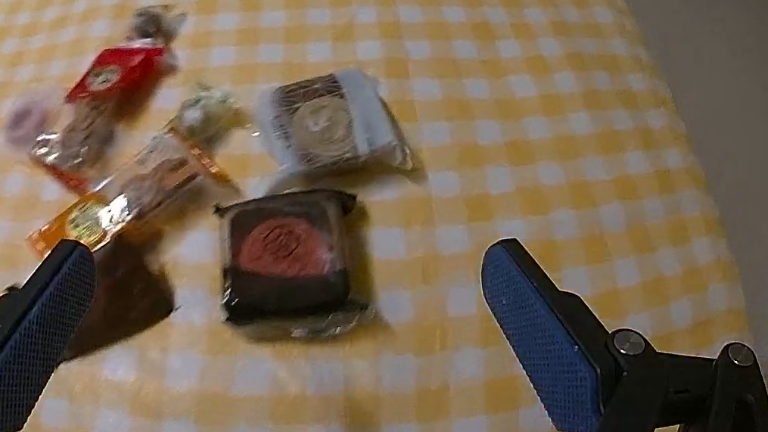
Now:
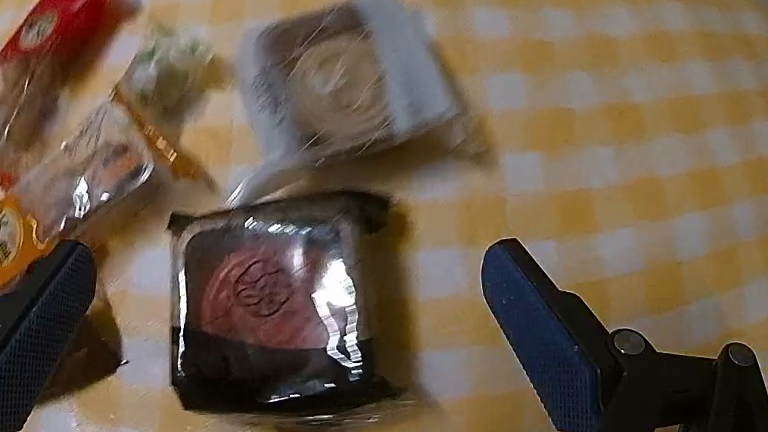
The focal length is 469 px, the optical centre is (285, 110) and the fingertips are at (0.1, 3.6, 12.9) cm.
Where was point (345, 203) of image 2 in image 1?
[329, 195]
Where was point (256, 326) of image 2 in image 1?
[277, 265]
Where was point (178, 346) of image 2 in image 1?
[227, 281]
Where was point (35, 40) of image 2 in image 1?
[103, 85]
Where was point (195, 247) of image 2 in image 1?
[236, 220]
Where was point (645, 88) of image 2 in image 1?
[538, 130]
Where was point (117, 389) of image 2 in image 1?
[170, 327]
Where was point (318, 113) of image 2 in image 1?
[311, 142]
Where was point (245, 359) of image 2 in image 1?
[270, 287]
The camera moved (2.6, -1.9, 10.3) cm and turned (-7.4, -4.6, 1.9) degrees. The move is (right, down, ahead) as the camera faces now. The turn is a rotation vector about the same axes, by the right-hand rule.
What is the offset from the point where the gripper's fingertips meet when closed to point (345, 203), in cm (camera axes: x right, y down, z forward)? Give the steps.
Match in image 1: (329, 195)
Lens distortion: small
With the camera's turn undone = (329, 195) rotated by (7.4, 4.6, -1.9) degrees = (368, 132)
Parallax in y = 132 - 203 = -71 px
Pixels from centre = 132 - 110 = 22 px
Depth = (focal length * move down - pixels from centre * move ahead) / parallax = (469 * (-1.9) - 22 * 10.3) / (-71) = (-891.1 - 226.6) / (-71) = -1117.7 / (-71) = 15.7 cm
Right of the camera = (x - centre x) * depth / focal length = (345 - 285) * 15.7 / 469 = 2.0 cm
Down from the camera = (y - centre y) * depth / focal length = (203 - 110) * 15.7 / 469 = 3.1 cm
Offset = (right, down, depth) - fingertips = (2.0, 3.1, 15.7) - (0.1, 3.6, 12.9) = (1.9, -0.5, 2.8) cm
Between the fingers? no
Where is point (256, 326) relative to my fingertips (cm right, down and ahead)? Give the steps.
Match in image 1: (277, 265)
Lens distortion: significant, but it mostly cancels in the depth
With the camera's turn undone = (277, 265) rotated by (7.4, 4.6, -1.9) degrees = (318, 200)
Parallax in y = 200 - 326 = -126 px
Pixels from centre = 200 - 110 = 90 px
Depth = (focal length * move down - pixels from centre * move ahead) / parallax = (469 * (-1.9) - 90 * 10.3) / (-126) = (-891.1 - 927) / (-126) = -1818.1 / (-126) = 14.4 cm
Right of the camera ~ -1.0 cm
Down from the camera ~ 7.2 cm
Offset = (right, down, depth) - fingertips = (-1.0, 7.2, 14.4) - (0.1, 3.6, 12.9) = (-1.1, 3.6, 1.5) cm
Between the fingers? no
